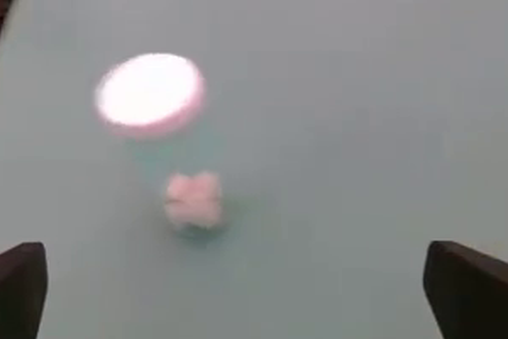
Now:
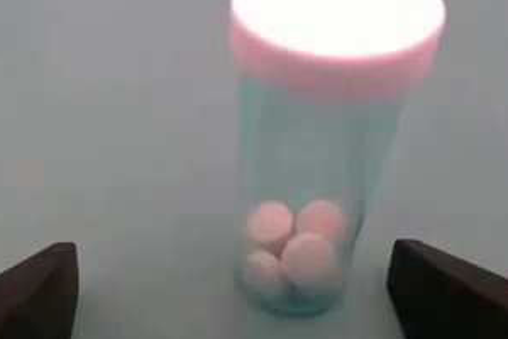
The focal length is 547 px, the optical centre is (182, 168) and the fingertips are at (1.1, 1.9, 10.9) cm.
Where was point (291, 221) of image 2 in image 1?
[190, 183]
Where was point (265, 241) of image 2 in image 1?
[177, 196]
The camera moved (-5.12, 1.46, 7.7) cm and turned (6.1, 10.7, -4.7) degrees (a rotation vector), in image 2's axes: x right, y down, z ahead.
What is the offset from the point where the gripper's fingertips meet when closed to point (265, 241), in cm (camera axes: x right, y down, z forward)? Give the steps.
Same point in image 1: (177, 196)
Lens distortion: small
Without the rotation = (177, 196) rotated by (-6.1, -10.7, 4.7) degrees = (68, 251)
Parallax in x = 68 - 265 = -197 px
Pixels from centre = 68 - 182 = -114 px
Depth = (focal length * move right - pixels from centre * move ahead) / parallax = (547 * (-5.12) - (-114) * 7.7) / (-197) = (-2800.64 - (-877.8)) / (-197) = -1922.84 / (-197) = 9.8 cm
Right of the camera = (x - centre x) * depth / focal length = (265 - 182) * 9.8 / 547 = 1.5 cm
Down from the camera = (y - centre y) * depth / focal length = (241 - 168) * 9.8 / 547 = 1.3 cm
From the fingertips = (right, down, depth) - fingertips = (1.5, 1.3, 9.8) - (1.1, 1.9, 10.9) = (0.4, -0.6, -1.1) cm
Between the fingers? yes
